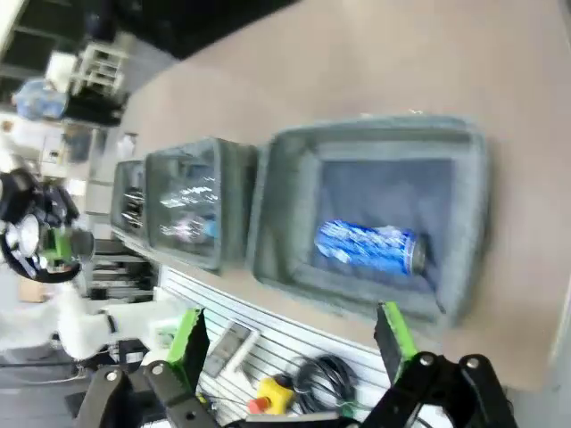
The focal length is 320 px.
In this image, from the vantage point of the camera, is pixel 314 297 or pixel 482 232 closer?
pixel 482 232

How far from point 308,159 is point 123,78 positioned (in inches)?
190.32

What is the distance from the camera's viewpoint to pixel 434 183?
0.357 meters

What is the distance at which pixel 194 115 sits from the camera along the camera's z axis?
0.773 metres

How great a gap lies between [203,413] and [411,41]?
1.588 feet

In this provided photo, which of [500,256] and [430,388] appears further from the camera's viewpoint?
[500,256]

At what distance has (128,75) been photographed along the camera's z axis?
3.906 m

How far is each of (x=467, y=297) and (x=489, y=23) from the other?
35.4 centimetres

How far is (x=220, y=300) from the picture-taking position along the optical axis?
0.857 metres

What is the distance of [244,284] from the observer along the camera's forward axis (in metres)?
0.584

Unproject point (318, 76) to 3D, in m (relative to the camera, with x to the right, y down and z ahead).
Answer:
(0.055, -0.243, 0.503)

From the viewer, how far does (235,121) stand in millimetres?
648

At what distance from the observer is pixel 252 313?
765mm

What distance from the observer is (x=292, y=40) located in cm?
55.4

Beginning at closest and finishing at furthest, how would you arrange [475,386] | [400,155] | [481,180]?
[475,386] < [481,180] < [400,155]

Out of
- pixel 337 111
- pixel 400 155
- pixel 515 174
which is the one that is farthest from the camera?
pixel 337 111

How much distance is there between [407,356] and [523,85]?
1.201ft

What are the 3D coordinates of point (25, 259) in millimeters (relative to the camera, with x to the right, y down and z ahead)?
(-368, 55, 344)

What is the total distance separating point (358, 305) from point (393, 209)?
0.427ft

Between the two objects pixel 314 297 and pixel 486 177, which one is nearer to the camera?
pixel 486 177

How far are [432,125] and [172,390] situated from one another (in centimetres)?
32.0

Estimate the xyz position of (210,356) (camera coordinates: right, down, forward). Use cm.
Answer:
(-18.6, 33.3, 72.4)

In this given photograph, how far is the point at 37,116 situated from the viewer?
3.156 meters
